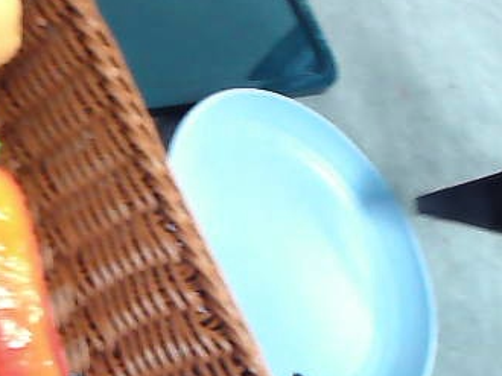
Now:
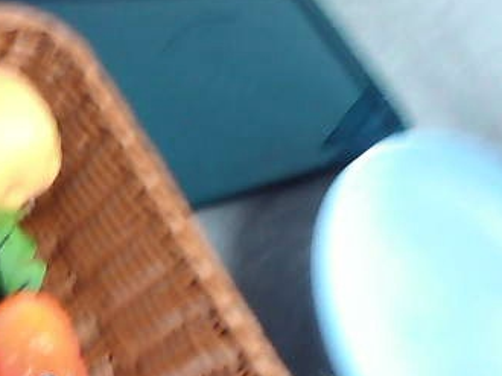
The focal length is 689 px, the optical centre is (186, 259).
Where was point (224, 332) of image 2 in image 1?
[168, 229]
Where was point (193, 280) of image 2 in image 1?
[143, 177]
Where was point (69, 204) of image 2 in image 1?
[21, 85]
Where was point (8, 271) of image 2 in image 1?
out of view
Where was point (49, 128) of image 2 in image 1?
out of view
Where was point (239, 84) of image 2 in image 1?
out of view
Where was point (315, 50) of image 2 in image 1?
out of view
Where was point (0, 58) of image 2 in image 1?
out of view
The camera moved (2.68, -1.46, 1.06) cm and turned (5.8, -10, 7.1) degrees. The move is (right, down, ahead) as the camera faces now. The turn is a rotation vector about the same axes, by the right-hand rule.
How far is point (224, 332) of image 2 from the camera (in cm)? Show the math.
Same point in image 1: (168, 229)
Lens distortion: small
Corrected for the turn = (168, 229) rotated by (-5.8, 10, -7.1) degrees = (290, 294)
Disparity in x = 290 - 224 = 66 px
Pixels from centre = 290 - 186 = 104 px
Depth = (focal length * move right - pixels from centre * move ahead) / disparity = (689 * 2.68 - 104 * 1.06) / 66 = (1846.52 - 110.24) / 66 = 1736.28 / 66 = 26.3 cm
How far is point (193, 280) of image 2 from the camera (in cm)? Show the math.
Same point in image 1: (143, 177)
Lens distortion: small
Corrected for the turn = (143, 177) rotated by (-5.8, 10, -7.1) degrees = (258, 245)
Disparity in x = 258 - 193 = 65 px
Pixels from centre = 258 - 186 = 72 px
Depth = (focal length * move right - pixels from centre * move ahead) / disparity = (689 * 2.68 - 72 * 1.06) / 65 = (1846.52 - 76.32) / 65 = 1770.2 / 65 = 27.2 cm
